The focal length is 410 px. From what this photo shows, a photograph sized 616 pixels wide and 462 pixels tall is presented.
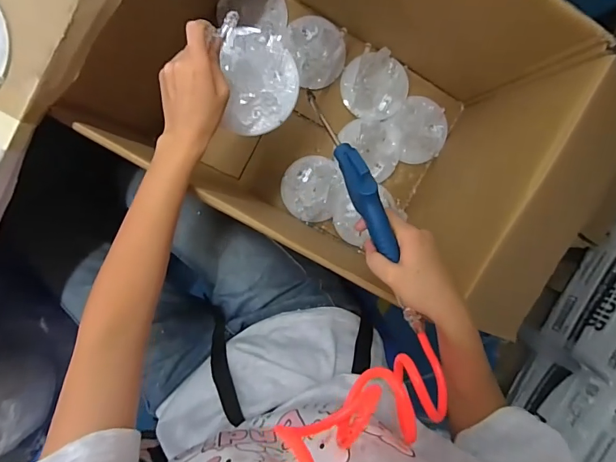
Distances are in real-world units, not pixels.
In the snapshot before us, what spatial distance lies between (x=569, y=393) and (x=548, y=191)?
76.3cm

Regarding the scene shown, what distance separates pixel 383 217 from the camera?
0.40 m

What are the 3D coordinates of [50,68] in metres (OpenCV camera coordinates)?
(-0.239, -0.151, 0.379)

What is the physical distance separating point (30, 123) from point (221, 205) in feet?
0.65

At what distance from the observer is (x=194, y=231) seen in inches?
24.31

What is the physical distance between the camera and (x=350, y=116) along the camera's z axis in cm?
81.5

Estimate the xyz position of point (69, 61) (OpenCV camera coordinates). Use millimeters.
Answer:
(-228, -163, 392)

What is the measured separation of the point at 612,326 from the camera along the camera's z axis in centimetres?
98.3

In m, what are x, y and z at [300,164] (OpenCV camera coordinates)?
(-0.014, -0.132, 0.808)

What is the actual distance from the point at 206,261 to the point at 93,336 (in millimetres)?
260

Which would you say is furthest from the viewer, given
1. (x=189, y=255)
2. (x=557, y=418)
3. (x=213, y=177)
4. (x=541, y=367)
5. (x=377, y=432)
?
(x=541, y=367)

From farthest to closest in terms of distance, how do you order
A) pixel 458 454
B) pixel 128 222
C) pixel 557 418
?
1. pixel 557 418
2. pixel 128 222
3. pixel 458 454

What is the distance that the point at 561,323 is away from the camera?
1.11 m

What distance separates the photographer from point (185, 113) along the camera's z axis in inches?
16.33

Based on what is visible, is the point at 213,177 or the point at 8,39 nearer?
the point at 8,39

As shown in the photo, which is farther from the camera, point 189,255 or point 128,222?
point 189,255

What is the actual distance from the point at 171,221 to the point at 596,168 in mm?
536

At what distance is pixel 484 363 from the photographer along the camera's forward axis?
0.40 meters

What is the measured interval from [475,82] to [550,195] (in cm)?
23.3

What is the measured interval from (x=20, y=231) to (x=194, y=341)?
379 mm

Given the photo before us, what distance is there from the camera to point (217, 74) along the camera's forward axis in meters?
0.42

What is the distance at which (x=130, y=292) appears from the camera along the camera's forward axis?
0.38 m

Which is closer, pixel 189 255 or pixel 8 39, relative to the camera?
pixel 8 39
